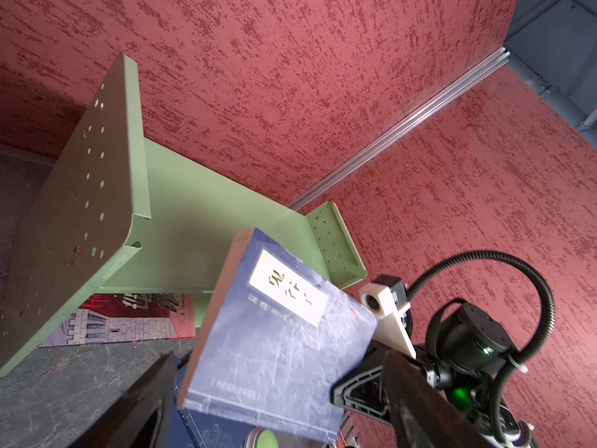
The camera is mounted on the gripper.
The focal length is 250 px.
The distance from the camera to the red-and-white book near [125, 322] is 32.5cm.
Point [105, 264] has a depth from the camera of 16.4cm.
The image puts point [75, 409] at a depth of 33.7cm.
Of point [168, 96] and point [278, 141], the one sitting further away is point [278, 141].
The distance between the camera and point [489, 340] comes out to 29.9cm.
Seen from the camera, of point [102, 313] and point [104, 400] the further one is point [104, 400].
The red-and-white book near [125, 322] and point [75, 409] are 15.2cm apart.
